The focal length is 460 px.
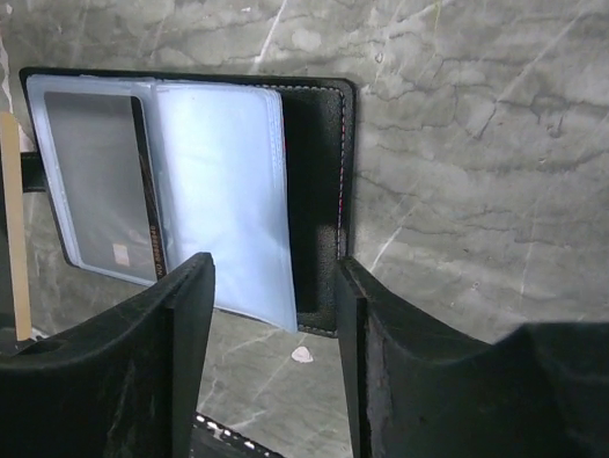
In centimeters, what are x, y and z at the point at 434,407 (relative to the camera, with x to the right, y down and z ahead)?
(1.5, 2.1, 5.4)

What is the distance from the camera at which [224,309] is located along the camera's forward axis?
0.652 ft

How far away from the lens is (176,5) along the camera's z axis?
161 millimetres

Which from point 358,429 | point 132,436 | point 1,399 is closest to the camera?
point 1,399

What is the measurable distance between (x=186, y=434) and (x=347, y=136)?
0.334 ft

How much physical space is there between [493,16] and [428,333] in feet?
0.311

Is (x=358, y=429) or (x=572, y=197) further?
(x=572, y=197)

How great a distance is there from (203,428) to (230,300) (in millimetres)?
111

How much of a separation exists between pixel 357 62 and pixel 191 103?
6.1 centimetres

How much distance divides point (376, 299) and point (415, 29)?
0.084 metres

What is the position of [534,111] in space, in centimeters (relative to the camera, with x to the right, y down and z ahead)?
(6.7, -3.4, 13.2)

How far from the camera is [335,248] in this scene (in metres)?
0.176

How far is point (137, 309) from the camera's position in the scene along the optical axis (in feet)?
0.322

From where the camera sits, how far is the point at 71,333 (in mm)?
86

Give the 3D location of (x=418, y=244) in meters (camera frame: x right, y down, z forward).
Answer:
(0.040, 0.005, 0.164)

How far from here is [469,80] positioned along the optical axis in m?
0.135

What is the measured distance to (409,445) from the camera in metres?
0.067

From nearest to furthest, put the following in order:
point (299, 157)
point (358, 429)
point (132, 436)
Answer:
point (132, 436) → point (358, 429) → point (299, 157)

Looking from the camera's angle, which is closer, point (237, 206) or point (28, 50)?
point (237, 206)

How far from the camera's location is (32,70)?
0.199 metres

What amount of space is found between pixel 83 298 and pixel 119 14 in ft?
0.529

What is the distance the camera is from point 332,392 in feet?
0.691

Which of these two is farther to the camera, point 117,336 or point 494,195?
point 494,195
